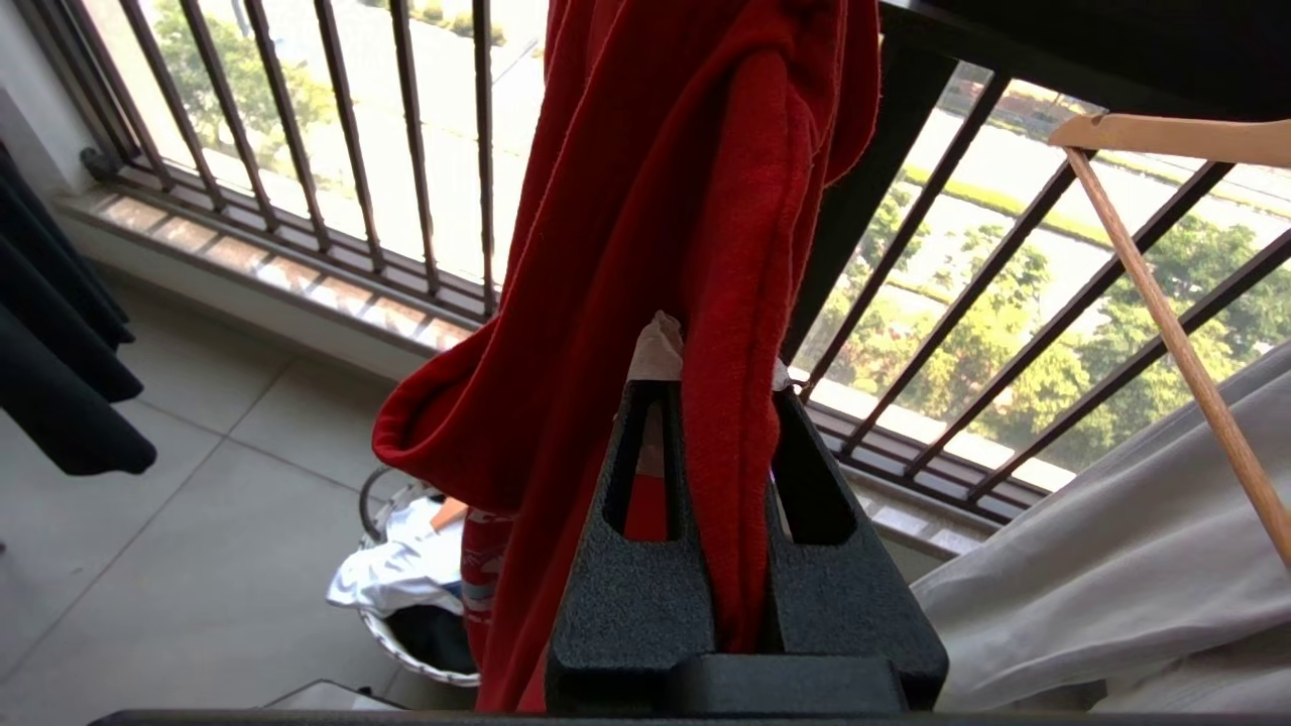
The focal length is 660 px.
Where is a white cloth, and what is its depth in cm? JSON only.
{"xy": [391, 578], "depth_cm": 98.0}
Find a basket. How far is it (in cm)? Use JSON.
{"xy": [374, 522], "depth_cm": 104.7}
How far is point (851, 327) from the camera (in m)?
1.092
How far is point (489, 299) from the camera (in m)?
1.377
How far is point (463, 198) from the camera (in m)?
1.219
